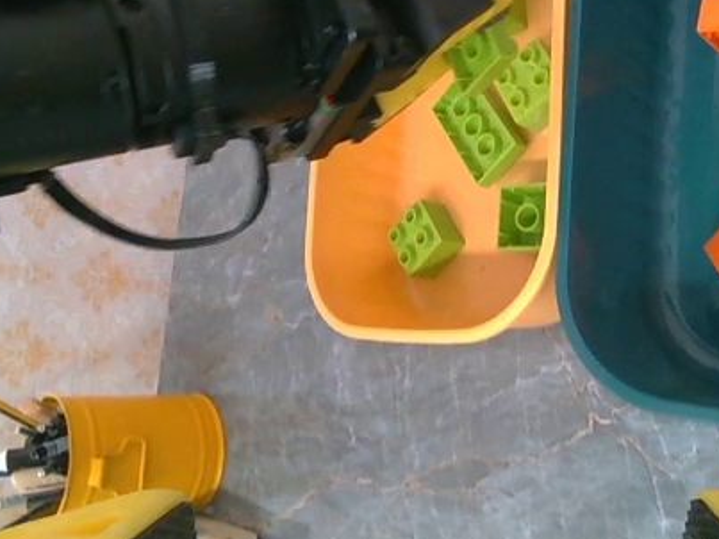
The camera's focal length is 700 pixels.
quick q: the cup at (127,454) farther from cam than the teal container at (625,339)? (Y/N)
Y
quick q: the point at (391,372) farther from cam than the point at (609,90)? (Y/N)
Y
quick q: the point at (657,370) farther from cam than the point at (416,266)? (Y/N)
N
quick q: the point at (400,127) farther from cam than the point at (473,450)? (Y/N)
Y
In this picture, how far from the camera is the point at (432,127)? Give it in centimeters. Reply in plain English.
Roughly 41.3 cm.
